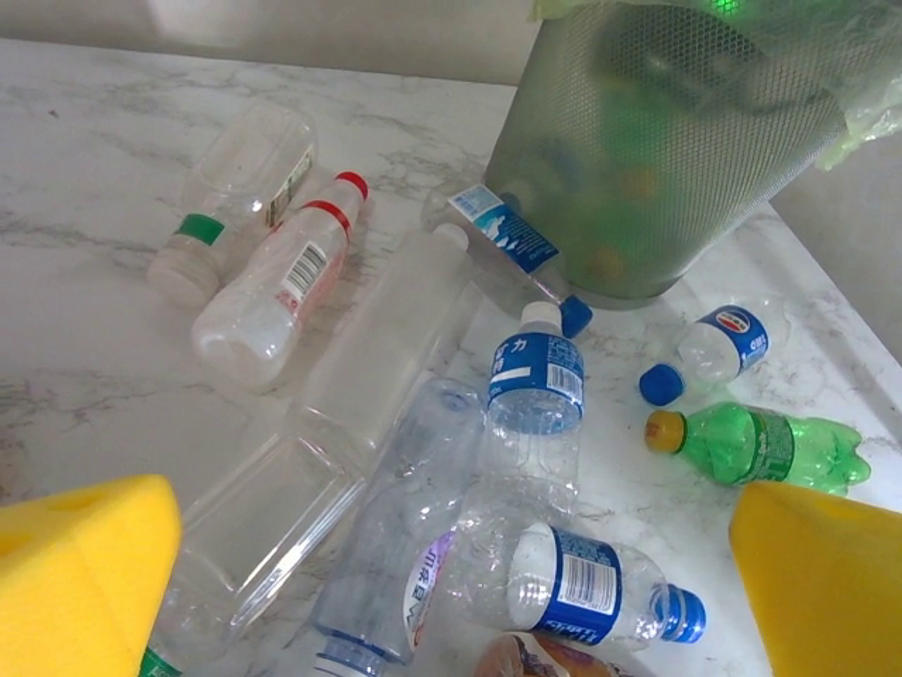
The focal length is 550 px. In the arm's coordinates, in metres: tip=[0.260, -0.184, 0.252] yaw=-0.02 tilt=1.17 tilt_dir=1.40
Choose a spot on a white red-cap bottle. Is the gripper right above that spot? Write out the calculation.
White red-cap bottle: pixel (245, 334)
Spot straight below the gripper: (298, 656)
Gap right in the picture ≈ -0.060 m
Gap up in the picture ≈ 0.148 m
Picture right, in the arm's axes = (cos(yaw), sin(yaw)) = (cos(-0.02), sin(-0.02)) = (1.000, -0.020)
Picture up, in the arm's axes = (-sin(yaw), cos(yaw)) = (0.020, 1.000)
Move = gap right × picture right + gap up × picture up = -0.060 × (1.000, -0.020) + 0.148 × (0.020, 1.000) = (-0.057, 0.149) m
Goal = tip + move = (0.260, -0.184) + (-0.057, 0.149) = (0.203, -0.035) m
Length of the move = √((-0.057)² + 0.149²) = 0.160 m
Lined up (within 0.02 m)? 0.160 ≥ 0.02, so no
